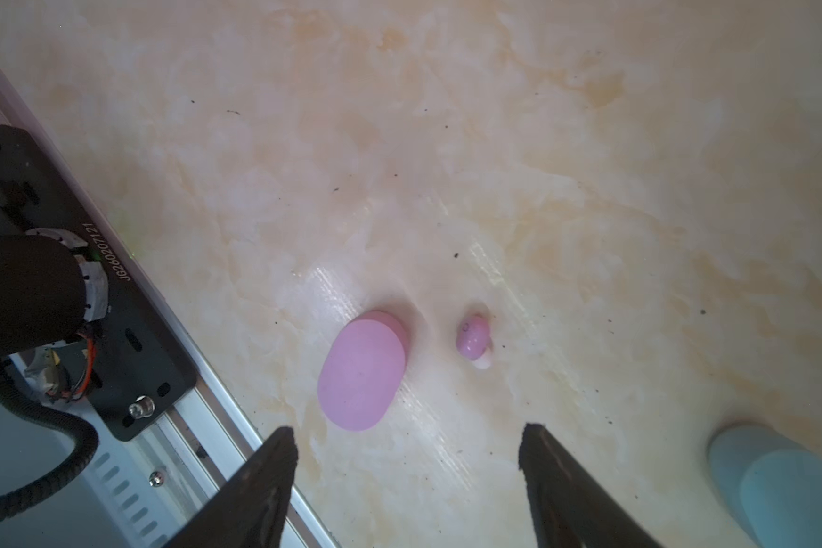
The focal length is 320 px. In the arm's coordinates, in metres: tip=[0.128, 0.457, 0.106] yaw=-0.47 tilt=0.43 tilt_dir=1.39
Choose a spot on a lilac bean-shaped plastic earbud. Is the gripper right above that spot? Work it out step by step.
Lilac bean-shaped plastic earbud: pixel (473, 341)
Going straight down, the gripper lands at: (427, 350)
Offset right in the picture ~ 0.024 m
Offset up in the picture ~ 0.010 m
Picture right, in the arm's axes = (cos(yaw), sin(yaw)) = (cos(-0.47), sin(-0.47)) = (0.892, -0.453)
Picture up, in the arm's axes = (-sin(yaw), cos(yaw)) = (0.453, 0.892)
Move = offset right * picture right + offset up * picture up = 0.024 * (0.892, -0.453) + 0.010 * (0.453, 0.892) = (0.026, -0.002) m
Goal = tip + move = (0.128, 0.457) + (0.026, -0.002) = (0.154, 0.455) m
Length of the move = sqrt(0.026**2 + (-0.002)**2) = 0.026 m
Lined up (within 0.02 m)? 0.026 >= 0.02, so no
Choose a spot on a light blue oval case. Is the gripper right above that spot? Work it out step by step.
Light blue oval case: pixel (778, 486)
Going straight down, the gripper lands at: (427, 350)
Offset right in the picture ~ 0.161 m
Offset up in the picture ~ -0.044 m
Picture right, in the arm's axes = (cos(yaw), sin(yaw)) = (cos(-0.47), sin(-0.47)) = (0.892, -0.453)
Picture up, in the arm's axes = (-sin(yaw), cos(yaw)) = (0.453, 0.892)
Move = offset right * picture right + offset up * picture up = 0.161 * (0.892, -0.453) + (-0.044) * (0.453, 0.892) = (0.124, -0.112) m
Goal = tip + move = (0.128, 0.457) + (0.124, -0.112) = (0.252, 0.345) m
Length of the move = sqrt(0.124**2 + (-0.112)**2) = 0.167 m
Lined up (within 0.02 m)? 0.167 >= 0.02, so no
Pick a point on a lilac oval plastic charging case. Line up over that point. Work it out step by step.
Lilac oval plastic charging case: pixel (362, 372)
Going straight down, the gripper lands at: (427, 350)
Offset right in the picture ~ -0.032 m
Offset up in the picture ~ -0.005 m
Picture right, in the arm's axes = (cos(yaw), sin(yaw)) = (cos(-0.47), sin(-0.47)) = (0.892, -0.453)
Picture up, in the arm's axes = (-sin(yaw), cos(yaw)) = (0.453, 0.892)
Move = offset right * picture right + offset up * picture up = -0.032 * (0.892, -0.453) + (-0.005) * (0.453, 0.892) = (-0.031, 0.010) m
Goal = tip + move = (0.128, 0.457) + (-0.031, 0.010) = (0.097, 0.467) m
Length of the move = sqrt((-0.031)**2 + 0.010**2) = 0.033 m
Lined up before moving (within 0.02 m)? 0.033 >= 0.02, so no
